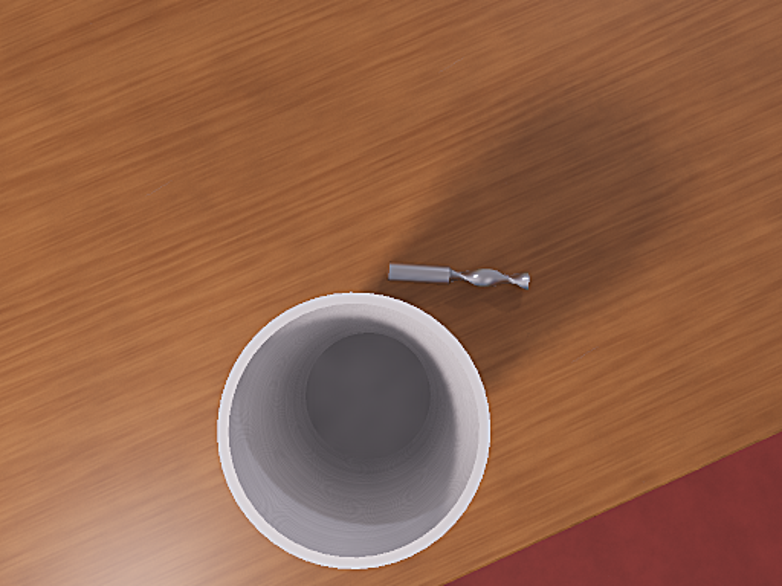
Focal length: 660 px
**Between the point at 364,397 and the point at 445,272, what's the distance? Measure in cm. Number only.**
9

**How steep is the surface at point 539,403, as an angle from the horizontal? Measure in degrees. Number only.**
0

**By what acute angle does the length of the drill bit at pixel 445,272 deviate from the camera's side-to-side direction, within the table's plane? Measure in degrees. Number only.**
4

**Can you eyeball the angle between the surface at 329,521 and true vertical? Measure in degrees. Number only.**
2

